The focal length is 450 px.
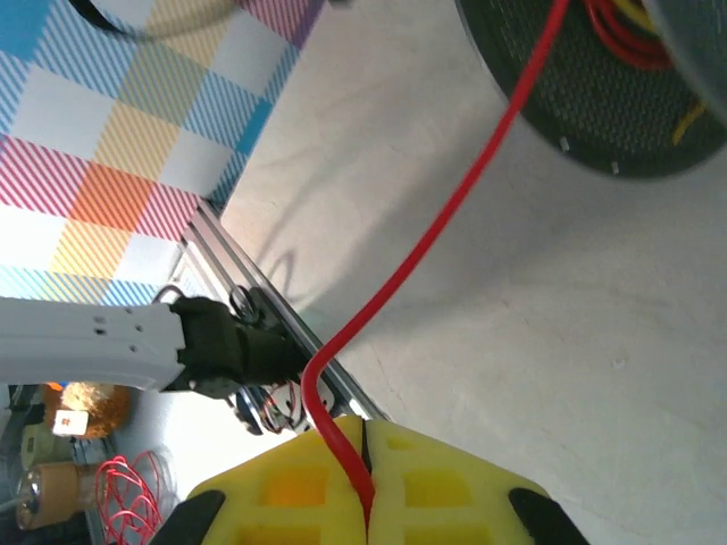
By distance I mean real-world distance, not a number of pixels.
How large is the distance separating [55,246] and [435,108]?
1.770ft

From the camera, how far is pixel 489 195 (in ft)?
1.248

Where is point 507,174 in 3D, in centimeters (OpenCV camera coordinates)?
(12.5, -8.4, 37.2)

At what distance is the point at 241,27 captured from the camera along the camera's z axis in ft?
1.923

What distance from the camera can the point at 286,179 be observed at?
564mm

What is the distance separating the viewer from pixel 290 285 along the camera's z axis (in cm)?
52.9

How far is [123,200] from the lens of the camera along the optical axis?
629 millimetres

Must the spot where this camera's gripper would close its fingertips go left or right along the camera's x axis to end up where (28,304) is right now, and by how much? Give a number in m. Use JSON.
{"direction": "left", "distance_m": 0.235}

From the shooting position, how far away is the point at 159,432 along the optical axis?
66.9 cm

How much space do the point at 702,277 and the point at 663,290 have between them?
22 millimetres

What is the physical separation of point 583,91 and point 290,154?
434 mm

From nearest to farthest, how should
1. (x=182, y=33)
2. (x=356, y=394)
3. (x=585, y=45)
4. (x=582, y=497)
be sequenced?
(x=585, y=45) → (x=582, y=497) → (x=356, y=394) → (x=182, y=33)

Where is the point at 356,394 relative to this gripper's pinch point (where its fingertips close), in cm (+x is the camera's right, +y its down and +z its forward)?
(-0.4, 8.5, 35.0)

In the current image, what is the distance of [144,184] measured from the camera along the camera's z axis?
2.077 ft

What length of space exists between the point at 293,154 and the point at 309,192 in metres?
0.066

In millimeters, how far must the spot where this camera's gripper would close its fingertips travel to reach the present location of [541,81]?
155

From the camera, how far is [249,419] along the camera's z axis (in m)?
0.532

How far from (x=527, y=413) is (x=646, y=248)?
0.144m

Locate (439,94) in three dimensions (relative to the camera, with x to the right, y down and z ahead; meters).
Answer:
(0.078, -0.174, 0.431)

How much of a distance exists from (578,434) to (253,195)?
47.2 centimetres

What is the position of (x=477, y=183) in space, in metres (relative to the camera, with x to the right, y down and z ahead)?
(0.104, -0.079, 0.389)

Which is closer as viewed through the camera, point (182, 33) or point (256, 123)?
point (182, 33)

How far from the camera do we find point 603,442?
29.7 cm

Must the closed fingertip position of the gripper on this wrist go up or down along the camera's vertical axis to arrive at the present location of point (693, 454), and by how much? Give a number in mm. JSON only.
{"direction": "down", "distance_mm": 74}

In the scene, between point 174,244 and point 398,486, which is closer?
point 398,486

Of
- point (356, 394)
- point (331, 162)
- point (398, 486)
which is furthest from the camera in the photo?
point (331, 162)

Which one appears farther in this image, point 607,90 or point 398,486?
point 607,90
